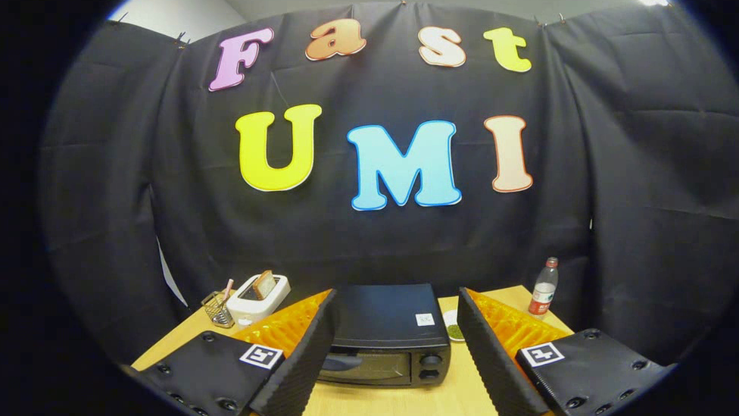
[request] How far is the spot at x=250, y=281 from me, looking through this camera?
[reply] Looks like 0.572 m.
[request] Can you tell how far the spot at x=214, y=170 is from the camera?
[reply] Close to 0.770 m.
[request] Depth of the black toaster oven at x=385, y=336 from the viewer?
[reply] It's roughly 0.334 m from the lens.
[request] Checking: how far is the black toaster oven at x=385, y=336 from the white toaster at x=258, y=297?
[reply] It's about 0.337 m.
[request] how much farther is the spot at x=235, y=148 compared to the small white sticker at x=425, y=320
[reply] By about 0.397 m.
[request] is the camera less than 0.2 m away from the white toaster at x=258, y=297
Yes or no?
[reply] no
